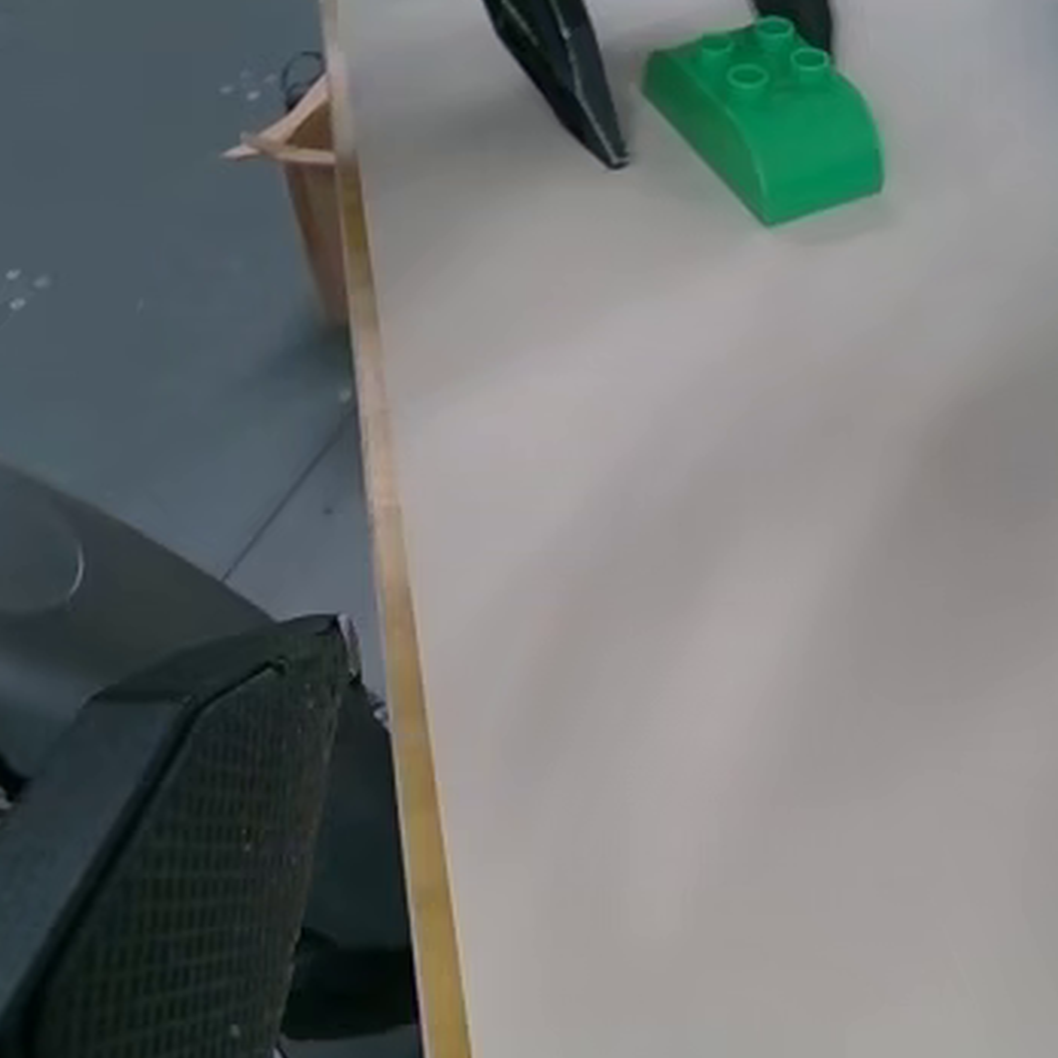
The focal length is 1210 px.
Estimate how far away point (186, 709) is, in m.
0.074
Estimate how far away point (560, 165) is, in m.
0.273
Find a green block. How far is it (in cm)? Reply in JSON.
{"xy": [758, 98], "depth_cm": 25.9}
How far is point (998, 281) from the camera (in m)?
0.248
